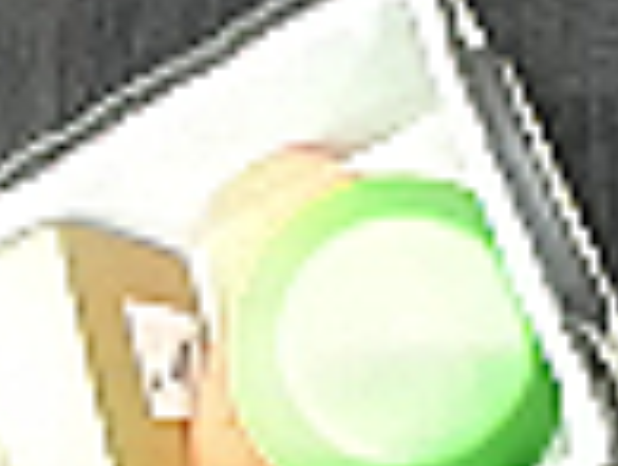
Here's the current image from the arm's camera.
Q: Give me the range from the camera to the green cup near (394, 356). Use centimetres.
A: It's roughly 41.2 centimetres from the lens.
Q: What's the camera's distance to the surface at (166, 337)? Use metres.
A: I'd say 0.568 metres.
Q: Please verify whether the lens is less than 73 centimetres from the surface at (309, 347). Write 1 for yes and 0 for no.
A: 1
